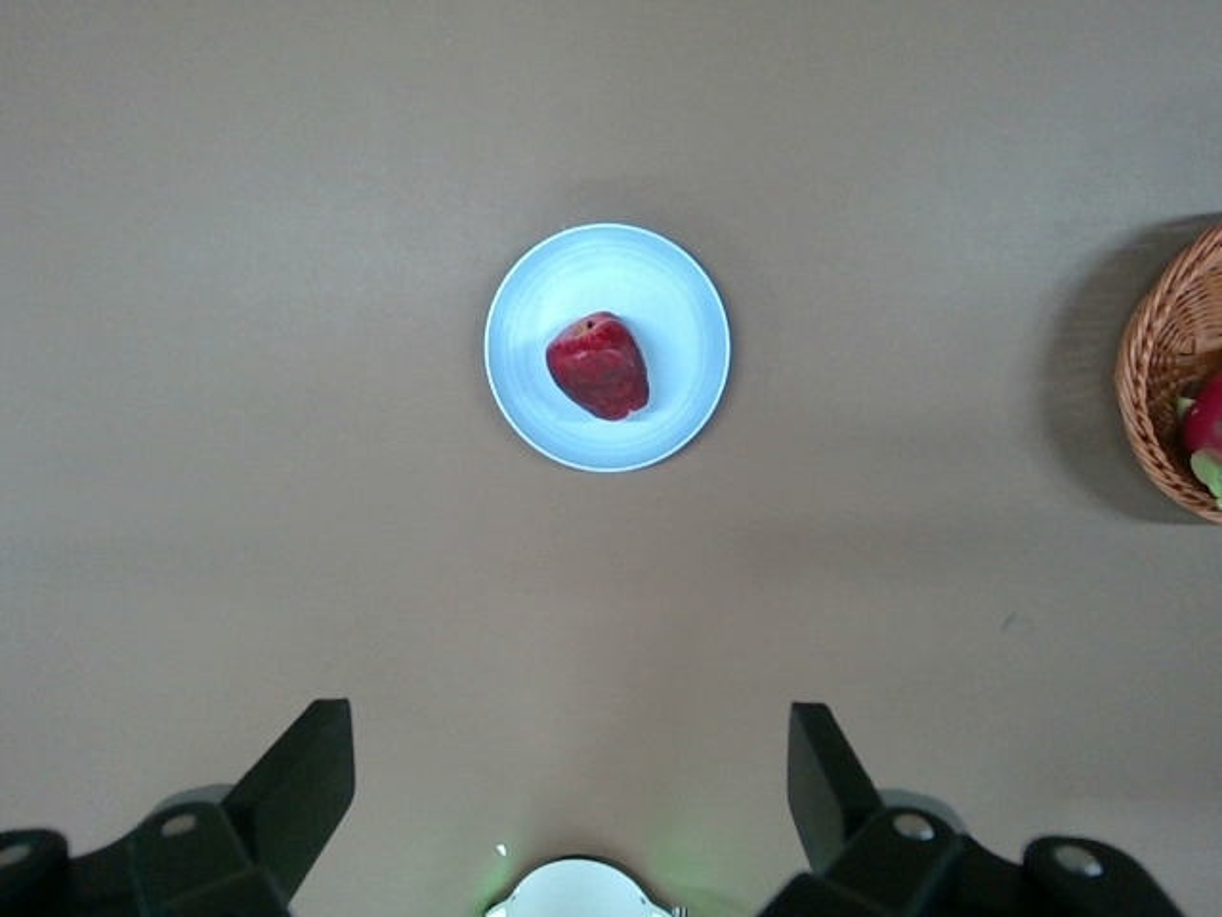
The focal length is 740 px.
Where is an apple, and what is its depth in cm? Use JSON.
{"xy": [596, 363], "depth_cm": 55.2}
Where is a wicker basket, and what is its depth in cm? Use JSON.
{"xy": [1173, 335], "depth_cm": 56.0}
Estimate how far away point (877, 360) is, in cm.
61.1
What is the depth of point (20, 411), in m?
0.661
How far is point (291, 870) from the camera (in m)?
0.124
